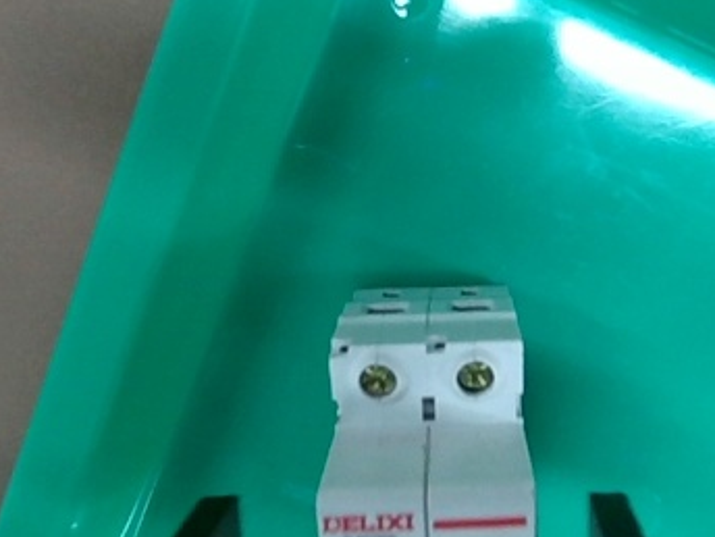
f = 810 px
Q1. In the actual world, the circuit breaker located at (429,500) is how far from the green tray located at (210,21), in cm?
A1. 9.2

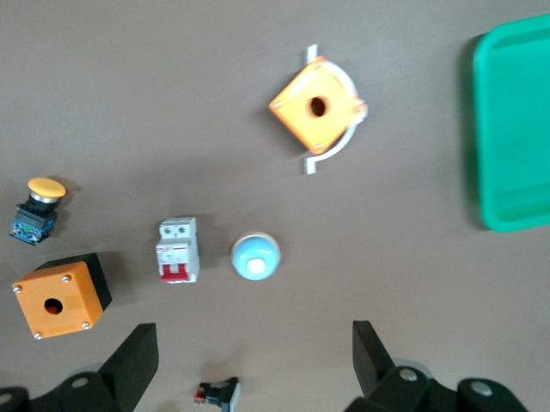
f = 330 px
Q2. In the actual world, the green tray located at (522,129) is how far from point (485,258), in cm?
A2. 18.9

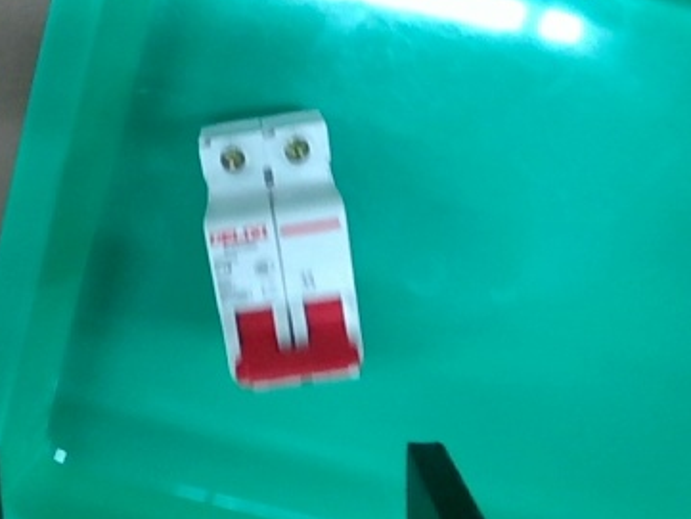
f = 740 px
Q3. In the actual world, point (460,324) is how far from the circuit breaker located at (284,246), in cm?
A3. 10.2

